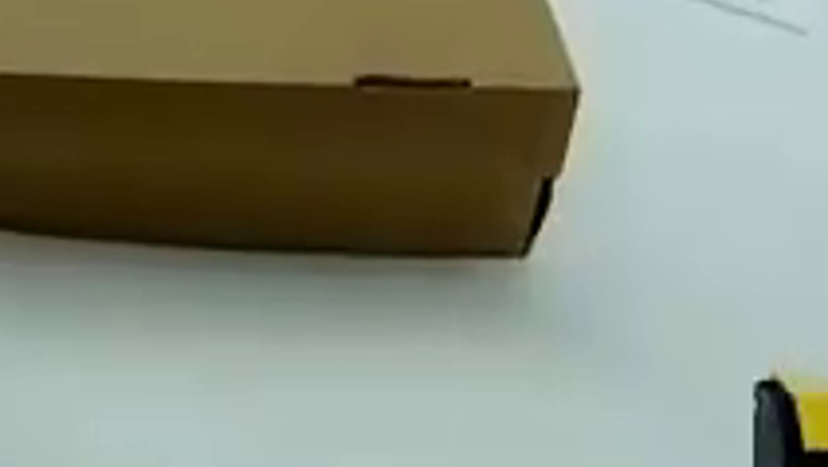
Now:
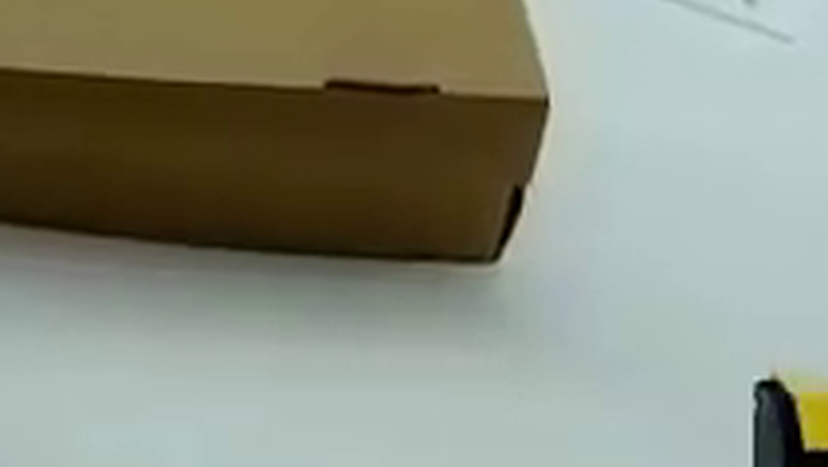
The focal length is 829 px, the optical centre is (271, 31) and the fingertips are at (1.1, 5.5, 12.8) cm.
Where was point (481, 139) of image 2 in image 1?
[510, 133]
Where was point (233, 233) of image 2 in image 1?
[256, 234]
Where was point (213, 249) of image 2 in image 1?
[235, 250]
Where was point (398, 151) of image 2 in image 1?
[424, 146]
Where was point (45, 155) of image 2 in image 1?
[68, 161]
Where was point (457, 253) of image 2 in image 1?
[485, 248]
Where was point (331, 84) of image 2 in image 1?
[361, 81]
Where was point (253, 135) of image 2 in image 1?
[278, 135]
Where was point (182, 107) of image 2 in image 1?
[209, 108]
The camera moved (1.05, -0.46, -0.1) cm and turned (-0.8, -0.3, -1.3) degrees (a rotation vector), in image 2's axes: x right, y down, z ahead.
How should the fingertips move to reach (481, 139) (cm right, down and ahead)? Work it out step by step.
Same point in image 1: (510, 133)
Lens distortion: small
Without the rotation = (510, 133) rotated by (0.8, 0.3, 1.3) degrees = (512, 127)
Disparity in x = 512 - 481 = 31 px
Pixels from centre = 512 - 271 = 241 px
Depth = (focal length * move right - pixels from centre * move ahead) / disparity = (829 * 1.05 - 241 * (-0.1)) / 31 = (870.45 - (-24.1)) / 31 = 894.55 / 31 = 28.9 cm
Right of the camera ≈ 7.5 cm
Down from the camera ≈ 3.9 cm
Offset = (right, down, depth) - fingertips = (7.5, 3.9, 28.9) - (1.1, 5.5, 12.8) = (6.4, -1.6, 16.1) cm
Between the fingers? no
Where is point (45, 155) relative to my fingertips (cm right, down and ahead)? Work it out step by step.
Same point in image 1: (68, 161)
Lens distortion: too large to triangulate
Estimated depth ≈ 32.1 cm
Right of the camera ≈ -9.1 cm
Down from the camera ≈ 5.0 cm
Offset = (right, down, depth) - fingertips = (-9.1, 5.0, 32.1) - (1.1, 5.5, 12.8) = (-10.2, -0.5, 19.3) cm
Between the fingers? no
